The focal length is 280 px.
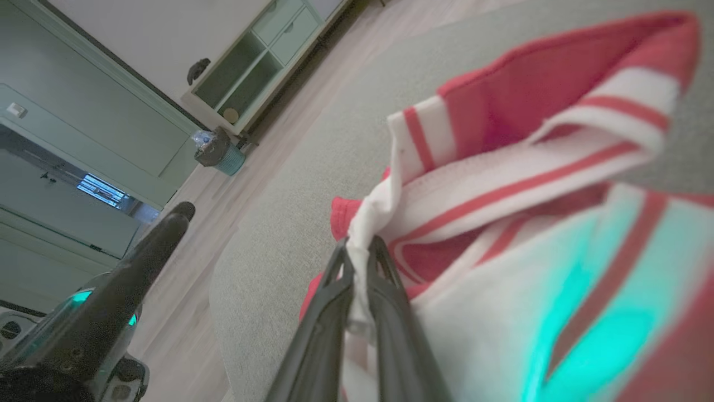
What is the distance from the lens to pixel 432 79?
1.012ft

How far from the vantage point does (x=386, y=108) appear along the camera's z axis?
338 mm

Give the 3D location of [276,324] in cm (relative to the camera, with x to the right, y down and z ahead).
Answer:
(-7.3, 9.2, 24.9)

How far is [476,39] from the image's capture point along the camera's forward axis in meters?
0.306

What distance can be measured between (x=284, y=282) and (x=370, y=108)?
0.252m

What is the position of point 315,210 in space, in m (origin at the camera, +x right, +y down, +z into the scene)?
(-0.046, -0.014, 0.304)

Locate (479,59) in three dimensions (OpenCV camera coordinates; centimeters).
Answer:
(12.4, -16.5, 27.3)

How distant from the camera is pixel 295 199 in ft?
1.166

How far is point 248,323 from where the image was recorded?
0.929 ft

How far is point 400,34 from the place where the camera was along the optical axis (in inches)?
61.04

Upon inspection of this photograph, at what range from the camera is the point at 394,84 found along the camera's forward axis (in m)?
0.371

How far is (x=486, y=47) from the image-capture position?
280 millimetres

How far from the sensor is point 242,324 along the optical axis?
0.291 m

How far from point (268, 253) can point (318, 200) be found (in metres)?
0.090
